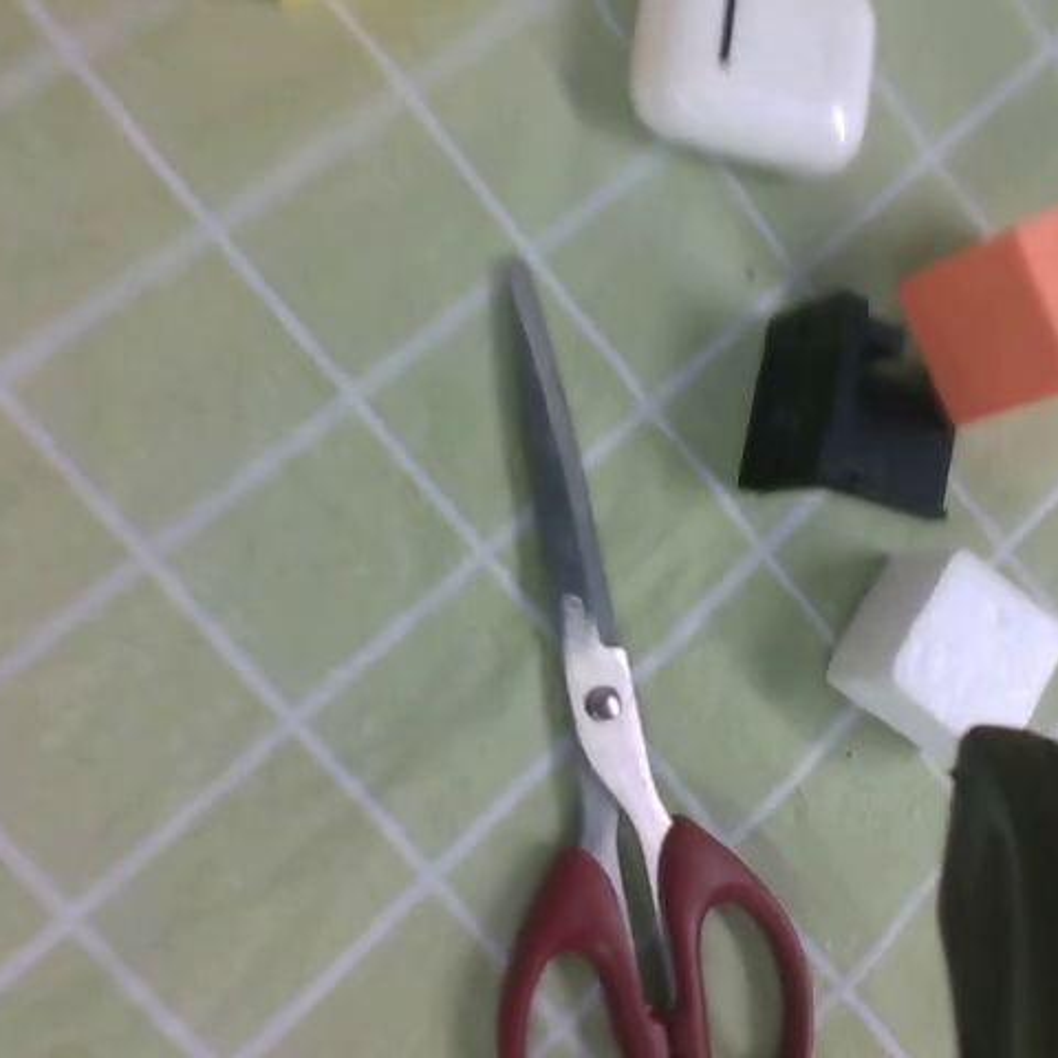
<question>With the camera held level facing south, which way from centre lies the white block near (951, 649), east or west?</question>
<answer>west</answer>
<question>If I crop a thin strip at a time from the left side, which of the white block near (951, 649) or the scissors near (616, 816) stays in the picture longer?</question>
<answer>the white block</answer>
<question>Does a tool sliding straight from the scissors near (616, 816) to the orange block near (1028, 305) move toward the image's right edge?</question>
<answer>yes</answer>
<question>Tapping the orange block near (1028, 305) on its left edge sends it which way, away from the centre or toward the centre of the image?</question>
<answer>away from the centre</answer>
